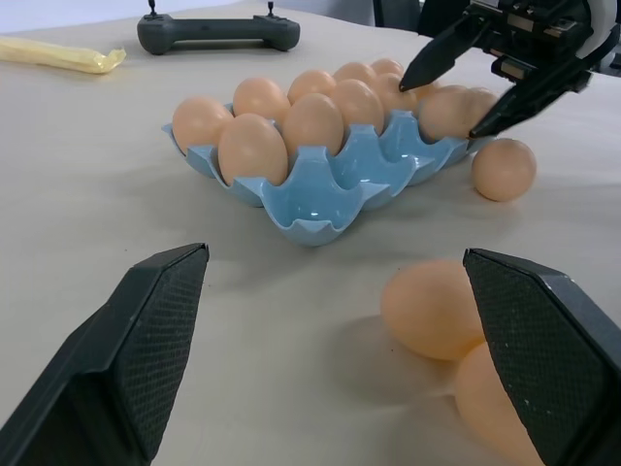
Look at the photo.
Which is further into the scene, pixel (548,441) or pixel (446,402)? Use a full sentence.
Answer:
Of pixel (548,441) and pixel (446,402), the one with the larger depth is pixel (446,402).
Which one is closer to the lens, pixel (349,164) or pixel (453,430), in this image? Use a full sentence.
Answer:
Looking at pixel (349,164) and pixel (453,430), the camera sits closer to pixel (453,430).
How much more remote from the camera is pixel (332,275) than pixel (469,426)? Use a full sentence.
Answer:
The distance from the camera to pixel (332,275) exceeds that to pixel (469,426) by 6.8 cm.
